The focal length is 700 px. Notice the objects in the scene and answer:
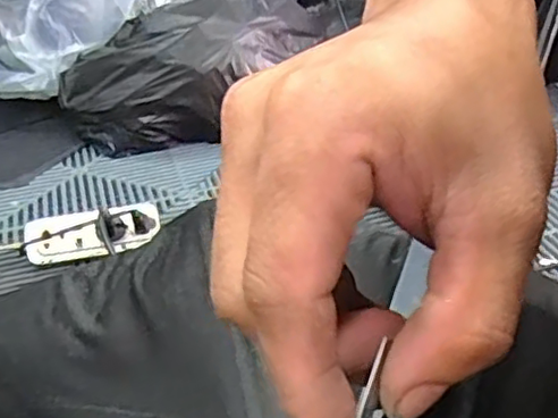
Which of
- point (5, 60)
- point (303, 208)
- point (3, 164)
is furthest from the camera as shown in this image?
point (5, 60)

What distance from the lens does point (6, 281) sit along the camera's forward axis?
0.852m

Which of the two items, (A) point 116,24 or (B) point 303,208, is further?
(A) point 116,24

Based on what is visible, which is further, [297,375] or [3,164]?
[3,164]

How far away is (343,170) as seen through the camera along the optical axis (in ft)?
0.494

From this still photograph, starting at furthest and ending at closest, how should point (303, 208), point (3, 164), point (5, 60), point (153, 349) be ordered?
point (5, 60) > point (3, 164) > point (153, 349) > point (303, 208)

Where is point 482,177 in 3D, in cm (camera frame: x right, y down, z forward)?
(4.9, -0.7, 16.4)

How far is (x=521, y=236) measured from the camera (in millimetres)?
164

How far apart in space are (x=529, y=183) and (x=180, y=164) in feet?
3.087

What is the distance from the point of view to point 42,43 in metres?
1.081

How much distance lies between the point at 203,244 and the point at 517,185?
0.357 metres

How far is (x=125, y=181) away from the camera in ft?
3.419

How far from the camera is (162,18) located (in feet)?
3.366

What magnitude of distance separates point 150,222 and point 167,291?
356mm

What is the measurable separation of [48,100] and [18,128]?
0.267ft

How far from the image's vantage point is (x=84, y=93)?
3.547 feet

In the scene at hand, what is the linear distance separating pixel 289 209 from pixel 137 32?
95.2 cm

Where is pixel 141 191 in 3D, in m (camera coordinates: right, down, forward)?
(-0.195, -0.025, 1.012)

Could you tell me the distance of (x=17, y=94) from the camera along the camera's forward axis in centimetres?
116.6

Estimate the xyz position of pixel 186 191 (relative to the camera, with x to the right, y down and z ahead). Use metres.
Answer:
(-0.130, -0.025, 1.005)

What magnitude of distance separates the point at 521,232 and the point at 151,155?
97.2 centimetres

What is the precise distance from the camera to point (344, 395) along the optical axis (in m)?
0.164

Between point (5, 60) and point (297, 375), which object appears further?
point (5, 60)
